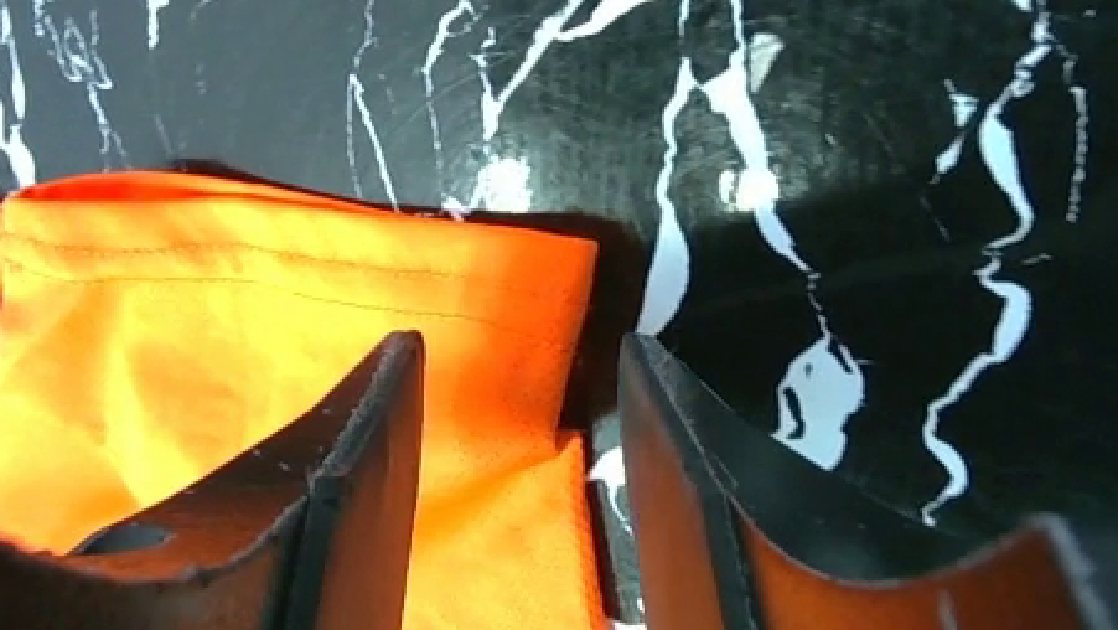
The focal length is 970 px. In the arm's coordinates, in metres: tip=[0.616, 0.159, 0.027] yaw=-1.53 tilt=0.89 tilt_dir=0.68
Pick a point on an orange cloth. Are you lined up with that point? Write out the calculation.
Orange cloth: at (38, 363)
Where the gripper would land if it went straight down: (544, 339)
Offset right in the picture ≈ -0.129 m
Offset up in the picture ≈ -0.025 m
Picture right, in the arm's axes = (cos(yaw), sin(yaw)) = (cos(-1.53), sin(-1.53)) = (0.041, -0.999)
Picture up, in the arm's axes = (-sin(yaw), cos(yaw)) = (0.999, 0.041)
Move = offset right × picture right + offset up × picture up = -0.129 × (0.041, -0.999) + (-0.025) × (0.999, 0.041) = (-0.030, 0.128) m
Goal = tip + move = (0.616, 0.159) + (-0.030, 0.128) = (0.586, 0.287) m
Length of the move = √((-0.030)² + 0.128²) = 0.131 m
Lined up (within 0.02 m)? 0.131 ≥ 0.02, so no
